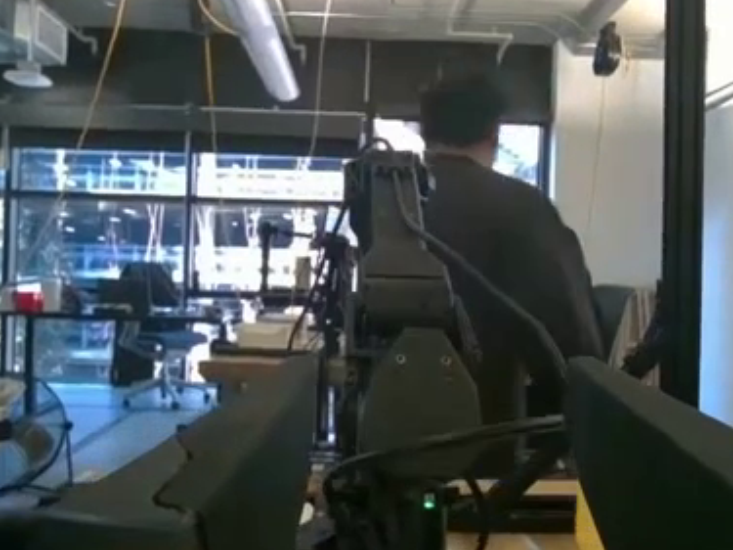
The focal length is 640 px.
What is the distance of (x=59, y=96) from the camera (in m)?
4.732

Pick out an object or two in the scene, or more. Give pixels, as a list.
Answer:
- person [497,251]

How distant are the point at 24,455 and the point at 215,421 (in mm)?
3448

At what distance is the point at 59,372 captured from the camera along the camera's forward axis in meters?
4.409

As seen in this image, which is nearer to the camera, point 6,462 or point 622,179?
point 6,462

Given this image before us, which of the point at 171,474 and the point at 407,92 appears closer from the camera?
the point at 171,474

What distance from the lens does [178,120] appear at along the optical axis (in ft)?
15.392

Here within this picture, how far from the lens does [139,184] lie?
4.696m

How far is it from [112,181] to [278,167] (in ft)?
4.012

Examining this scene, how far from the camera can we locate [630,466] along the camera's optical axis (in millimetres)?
82

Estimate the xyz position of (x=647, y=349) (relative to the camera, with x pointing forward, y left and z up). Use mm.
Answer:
(737, -335, -88)

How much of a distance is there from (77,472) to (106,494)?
11.645ft

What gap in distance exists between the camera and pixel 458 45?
4658 mm

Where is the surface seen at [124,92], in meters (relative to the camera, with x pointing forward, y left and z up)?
(4.716, 1.778, 1.339)

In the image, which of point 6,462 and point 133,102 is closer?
point 6,462

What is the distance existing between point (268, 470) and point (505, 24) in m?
4.765

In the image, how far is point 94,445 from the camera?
356.7cm

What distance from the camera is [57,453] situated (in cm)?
315.6
